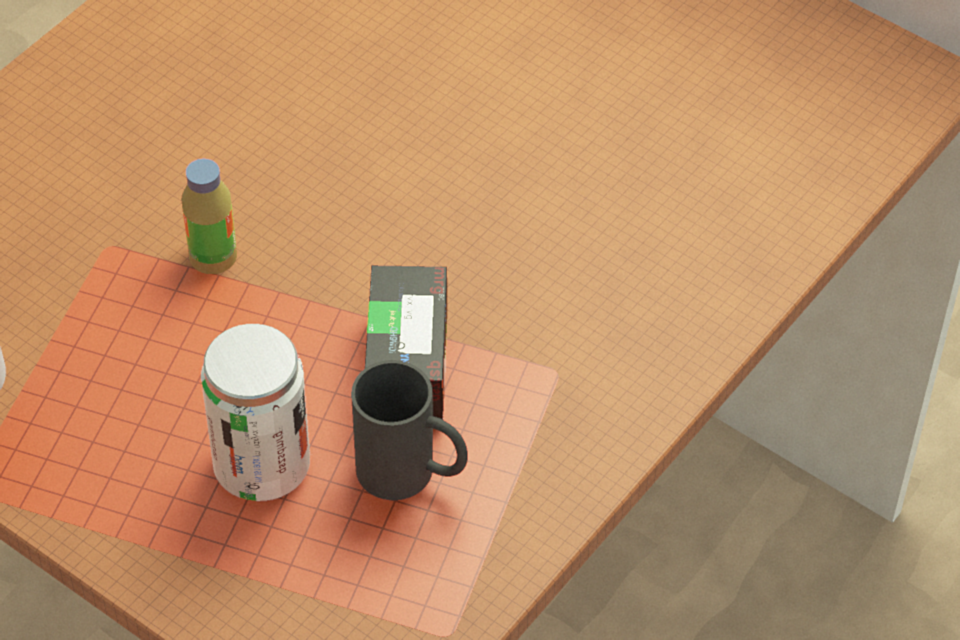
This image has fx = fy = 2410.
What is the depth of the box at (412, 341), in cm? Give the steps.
Actual size ~ 6.9 cm
Edge pixels: (366, 340), (445, 343)
Size in the image = sqrt((445 - 366)**2 + (343 - 340)**2) = 79 px
Depth = focal length * actual size / size in the image = 2410 * 6.9 / 79 = 210.5 cm
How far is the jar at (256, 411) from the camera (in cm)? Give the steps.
Actual size ~ 8.3 cm
Edge pixels: (206, 418), (305, 406)
Size in the image = sqrt((305 - 206)**2 + (418 - 406)**2) = 100 px
Depth = focal length * actual size / size in the image = 2410 * 8.3 / 100 = 200.0 cm
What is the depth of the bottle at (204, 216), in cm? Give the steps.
Actual size ~ 4.3 cm
Edge pixels: (184, 219), (232, 213)
Size in the image = sqrt((232 - 184)**2 + (219 - 213)**2) = 48 px
Depth = focal length * actual size / size in the image = 2410 * 4.3 / 48 = 215.9 cm
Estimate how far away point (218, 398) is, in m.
1.97
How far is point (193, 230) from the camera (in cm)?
218.2
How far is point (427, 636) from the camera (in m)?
1.99
